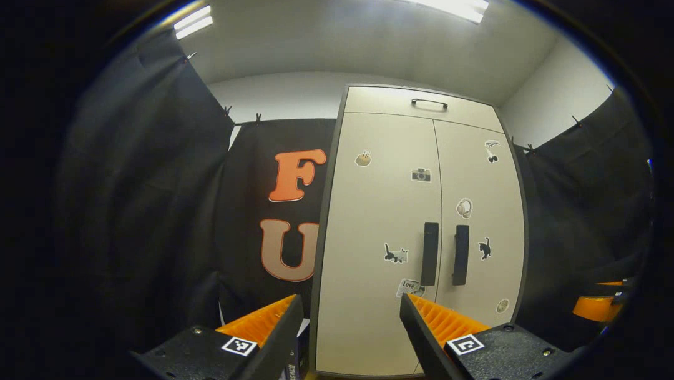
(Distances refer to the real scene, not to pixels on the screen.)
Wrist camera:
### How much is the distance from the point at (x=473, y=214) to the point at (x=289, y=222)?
76.4cm

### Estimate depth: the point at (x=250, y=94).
179.7cm

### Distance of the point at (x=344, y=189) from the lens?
45.1cm

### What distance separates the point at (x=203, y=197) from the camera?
80.5cm

